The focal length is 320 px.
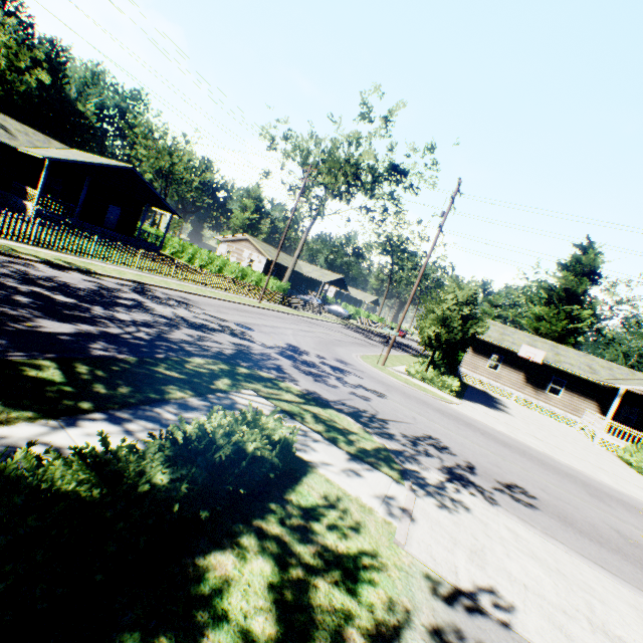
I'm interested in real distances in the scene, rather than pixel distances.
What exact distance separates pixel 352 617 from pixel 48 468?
11.0 ft

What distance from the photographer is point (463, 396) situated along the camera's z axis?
70.6ft

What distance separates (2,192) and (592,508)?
39231 mm

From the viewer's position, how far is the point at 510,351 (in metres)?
29.5

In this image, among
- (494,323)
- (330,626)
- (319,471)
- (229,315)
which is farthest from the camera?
(494,323)

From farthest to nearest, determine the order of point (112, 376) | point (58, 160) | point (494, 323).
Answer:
1. point (494, 323)
2. point (58, 160)
3. point (112, 376)

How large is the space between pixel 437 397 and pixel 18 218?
2147 cm

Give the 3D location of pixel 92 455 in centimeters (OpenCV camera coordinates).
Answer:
(-209, 123, 294)

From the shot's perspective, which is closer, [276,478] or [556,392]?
[276,478]

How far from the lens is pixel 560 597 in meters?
4.98

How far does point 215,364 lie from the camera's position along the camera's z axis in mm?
8914

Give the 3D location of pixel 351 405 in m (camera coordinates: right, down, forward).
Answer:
(0.96, 2.71, 10.38)

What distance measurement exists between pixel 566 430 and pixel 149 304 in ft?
97.9

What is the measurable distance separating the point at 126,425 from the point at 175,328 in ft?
21.8

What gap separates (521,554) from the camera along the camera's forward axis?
573cm

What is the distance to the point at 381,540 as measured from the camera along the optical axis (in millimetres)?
4754

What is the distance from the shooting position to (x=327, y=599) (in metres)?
3.51

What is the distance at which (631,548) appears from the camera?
26.1 ft

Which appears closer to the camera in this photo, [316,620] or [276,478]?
[316,620]

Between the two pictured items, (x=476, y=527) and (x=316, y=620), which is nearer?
(x=316, y=620)

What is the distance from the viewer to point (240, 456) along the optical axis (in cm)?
439

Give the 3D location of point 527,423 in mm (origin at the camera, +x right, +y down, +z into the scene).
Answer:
(13416, 6626, 20891)

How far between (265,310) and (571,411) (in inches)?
1055
